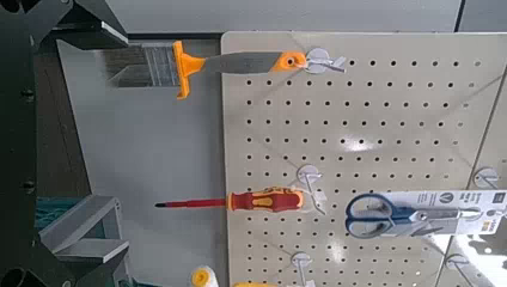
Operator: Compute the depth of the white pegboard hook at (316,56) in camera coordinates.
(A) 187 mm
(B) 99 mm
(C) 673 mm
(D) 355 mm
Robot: (D) 355 mm
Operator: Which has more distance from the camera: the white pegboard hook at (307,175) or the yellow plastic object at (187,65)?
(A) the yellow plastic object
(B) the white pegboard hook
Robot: (B) the white pegboard hook
